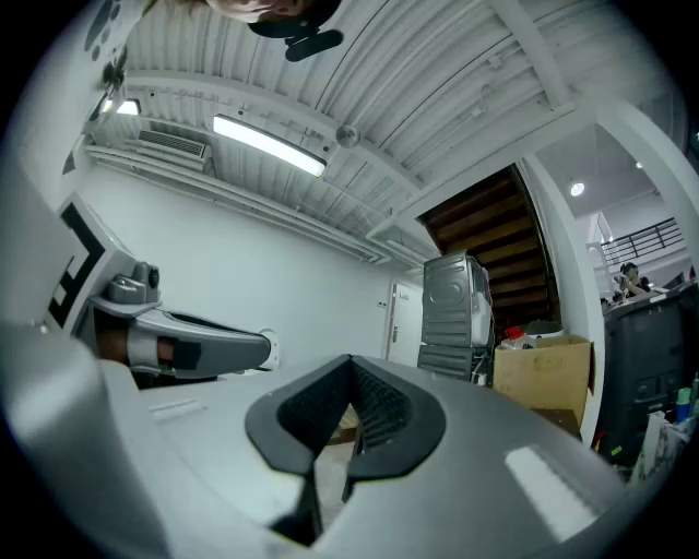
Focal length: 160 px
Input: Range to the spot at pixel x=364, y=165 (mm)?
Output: ~1593 millimetres
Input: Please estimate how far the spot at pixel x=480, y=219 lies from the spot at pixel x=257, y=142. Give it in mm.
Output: ~2387 millimetres
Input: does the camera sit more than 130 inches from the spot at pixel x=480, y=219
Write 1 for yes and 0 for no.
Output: 0
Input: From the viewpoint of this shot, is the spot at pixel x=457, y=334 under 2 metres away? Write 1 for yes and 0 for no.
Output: 1
